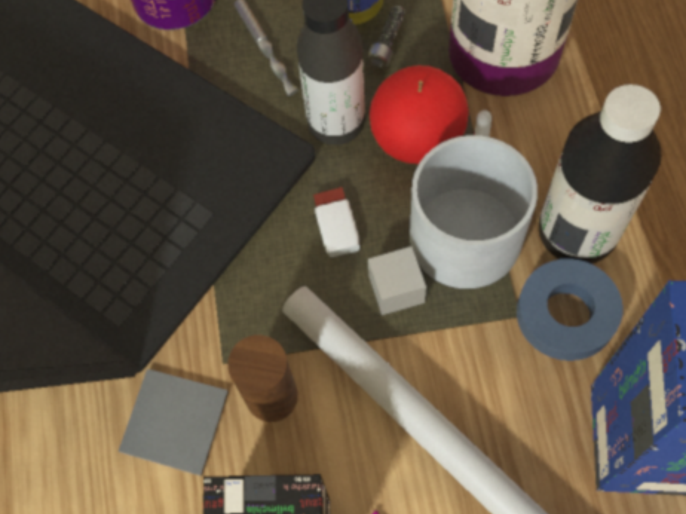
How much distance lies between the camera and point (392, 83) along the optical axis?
27.26 inches

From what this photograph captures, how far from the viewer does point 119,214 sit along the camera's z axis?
2.347ft

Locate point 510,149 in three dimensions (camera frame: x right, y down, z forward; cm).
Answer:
(11.1, -7.2, 64.8)

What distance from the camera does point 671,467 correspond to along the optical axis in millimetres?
552

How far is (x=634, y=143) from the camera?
0.570 metres

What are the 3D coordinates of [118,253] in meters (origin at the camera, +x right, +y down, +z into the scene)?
(-0.170, -0.003, 0.703)

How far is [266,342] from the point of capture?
60.1 centimetres

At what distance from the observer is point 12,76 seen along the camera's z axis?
0.771m

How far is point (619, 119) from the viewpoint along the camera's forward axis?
1.822 ft

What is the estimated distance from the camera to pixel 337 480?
64.6cm

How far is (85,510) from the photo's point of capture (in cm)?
64.4
